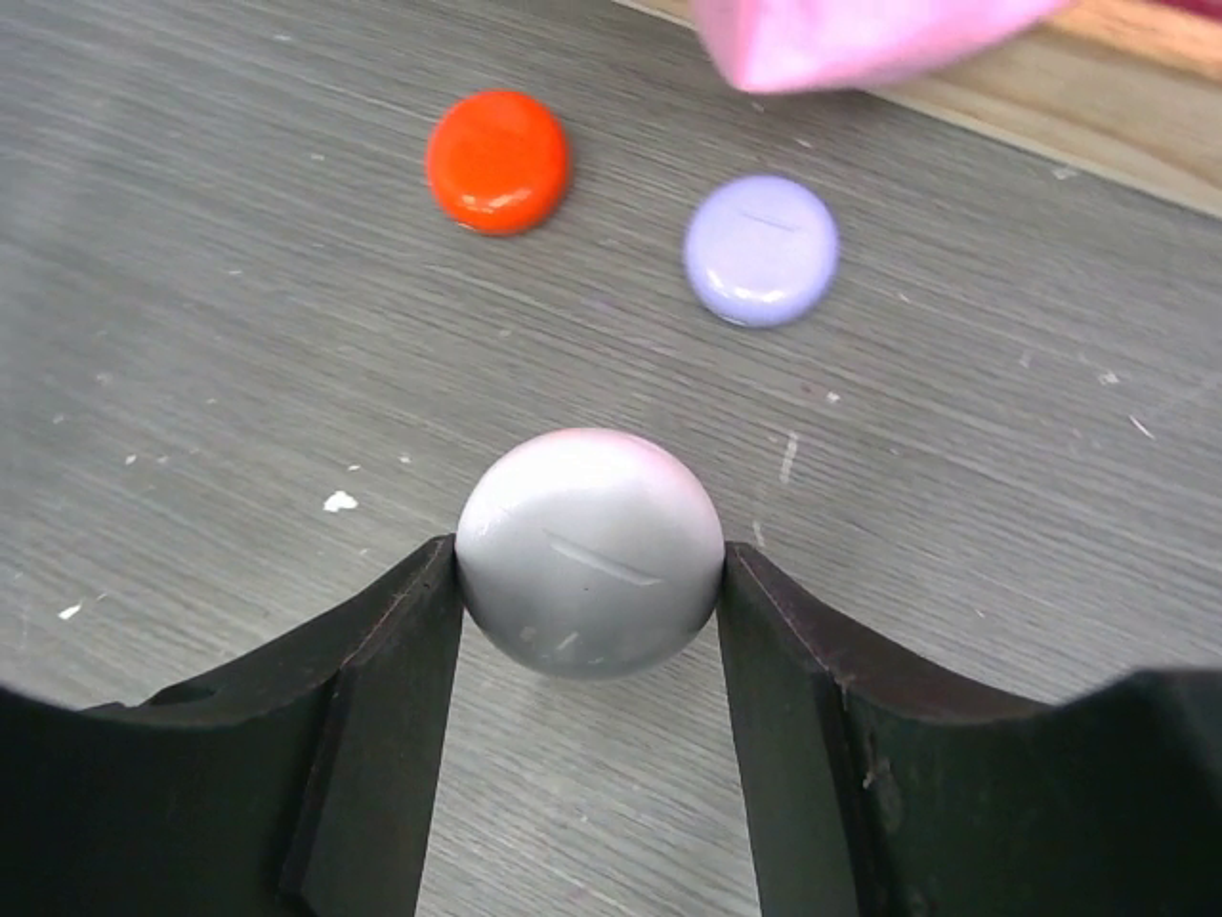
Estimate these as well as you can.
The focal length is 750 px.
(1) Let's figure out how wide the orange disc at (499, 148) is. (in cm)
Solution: 4.9 cm
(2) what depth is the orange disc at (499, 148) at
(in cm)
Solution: 25.0 cm
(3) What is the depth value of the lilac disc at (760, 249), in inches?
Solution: 9.2 in
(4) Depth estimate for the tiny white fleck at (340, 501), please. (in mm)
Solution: 259 mm
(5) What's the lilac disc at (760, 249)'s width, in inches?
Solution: 1.9 in
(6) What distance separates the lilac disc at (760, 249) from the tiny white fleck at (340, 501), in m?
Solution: 0.163 m
